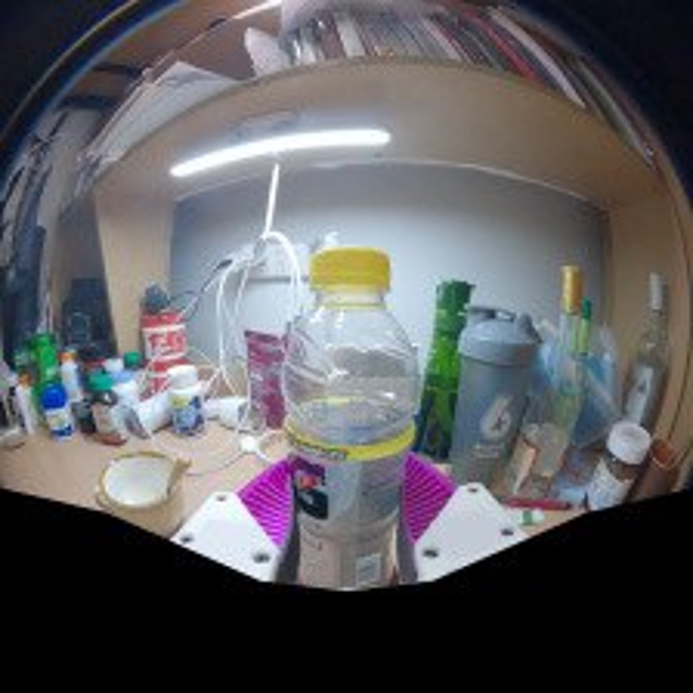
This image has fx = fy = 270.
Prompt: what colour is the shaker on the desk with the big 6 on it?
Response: grey

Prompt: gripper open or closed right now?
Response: It's partly open, with its fingers around a bottle.

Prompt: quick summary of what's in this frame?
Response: A gripper with purple fingers is at a clear, yellow-capped bottle in front of a cluttered desk with other bottles, a mug, cables and a lit lamp under a shelf of books.

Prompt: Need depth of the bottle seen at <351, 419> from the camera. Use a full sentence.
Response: The estimated depth of the bottle seen at <351, 419> from the camera is 9.1 cm.

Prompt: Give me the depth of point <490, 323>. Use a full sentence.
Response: The distance from the camera to point <490, 323> comes out to 25.4 cm.

